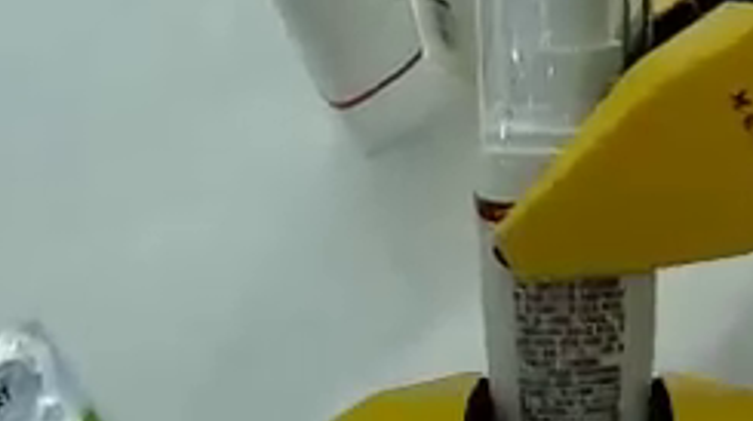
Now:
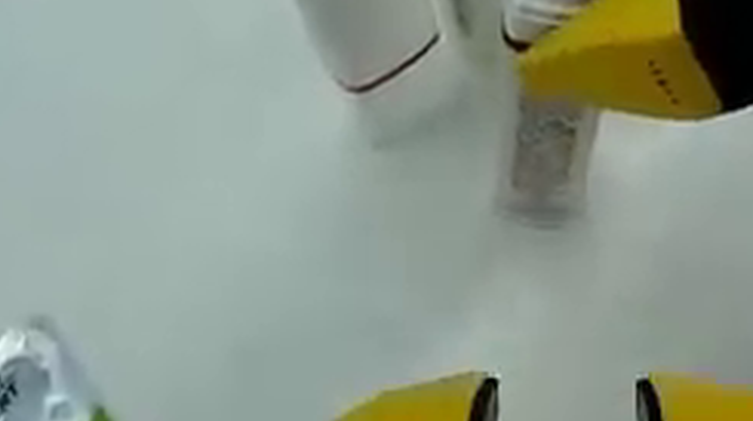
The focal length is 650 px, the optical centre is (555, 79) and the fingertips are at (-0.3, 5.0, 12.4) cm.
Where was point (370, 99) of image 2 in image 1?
[354, 115]
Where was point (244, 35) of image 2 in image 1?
[231, 40]
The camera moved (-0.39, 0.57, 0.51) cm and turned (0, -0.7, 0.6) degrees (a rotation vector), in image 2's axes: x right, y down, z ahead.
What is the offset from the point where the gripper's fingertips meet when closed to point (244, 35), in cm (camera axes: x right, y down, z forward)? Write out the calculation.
Same point in image 1: (231, 40)
Lens distortion: too large to triangulate
Depth by eye ≈ 29.6 cm
Right of the camera ≈ -15.5 cm
Down from the camera ≈ -2.2 cm
From the fingertips = (right, down, depth) − fingertips = (-15.5, -2.2, 29.6) − (-0.3, 5.0, 12.4) = (-15.2, -7.2, 17.2) cm
Between the fingers? no
